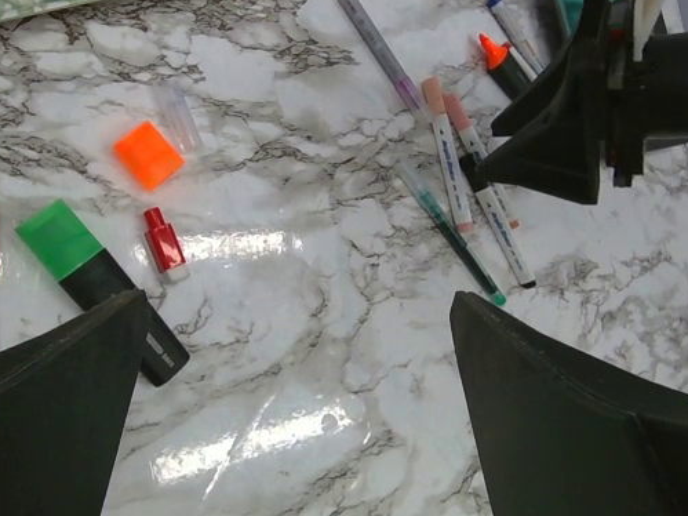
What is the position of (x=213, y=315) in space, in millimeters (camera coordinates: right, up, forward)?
(-74, -32, 305)

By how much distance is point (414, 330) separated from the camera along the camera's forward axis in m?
0.387

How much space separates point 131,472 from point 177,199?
14.5 cm

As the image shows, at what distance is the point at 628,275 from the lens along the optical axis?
55.1 centimetres

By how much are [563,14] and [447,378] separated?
373 mm

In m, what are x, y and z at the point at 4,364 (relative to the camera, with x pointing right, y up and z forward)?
(-0.059, -0.018, 0.091)

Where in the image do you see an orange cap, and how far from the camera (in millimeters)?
(148, 155), 282 millimeters

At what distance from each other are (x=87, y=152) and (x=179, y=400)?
141 millimetres

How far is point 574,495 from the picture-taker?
80 millimetres

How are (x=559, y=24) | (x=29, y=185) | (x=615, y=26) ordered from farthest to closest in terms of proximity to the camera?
(x=559, y=24), (x=615, y=26), (x=29, y=185)

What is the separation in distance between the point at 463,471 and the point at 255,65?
0.316 meters

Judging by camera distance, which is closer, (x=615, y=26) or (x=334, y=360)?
(x=615, y=26)

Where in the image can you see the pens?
[462,195]

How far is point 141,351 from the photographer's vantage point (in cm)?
14.4

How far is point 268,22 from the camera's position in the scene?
1.149 feet

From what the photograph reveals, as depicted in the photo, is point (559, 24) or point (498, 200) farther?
point (559, 24)

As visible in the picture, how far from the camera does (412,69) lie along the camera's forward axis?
0.420 m

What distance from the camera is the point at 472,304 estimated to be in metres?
0.133

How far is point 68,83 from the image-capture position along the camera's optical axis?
0.275 meters
